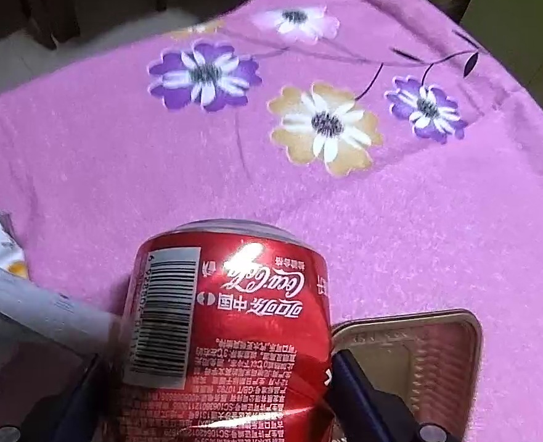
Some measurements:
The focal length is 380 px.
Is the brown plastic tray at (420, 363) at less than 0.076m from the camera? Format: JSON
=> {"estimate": false}
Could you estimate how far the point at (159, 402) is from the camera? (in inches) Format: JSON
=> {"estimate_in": 3.5}
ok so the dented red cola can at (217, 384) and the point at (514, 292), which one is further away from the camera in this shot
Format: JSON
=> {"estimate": "point at (514, 292)"}
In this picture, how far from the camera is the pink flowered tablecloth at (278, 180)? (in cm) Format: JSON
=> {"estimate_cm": 20.4}
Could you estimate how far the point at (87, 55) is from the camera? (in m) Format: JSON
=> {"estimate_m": 1.251}
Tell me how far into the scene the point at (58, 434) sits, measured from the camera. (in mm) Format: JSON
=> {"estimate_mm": 68}
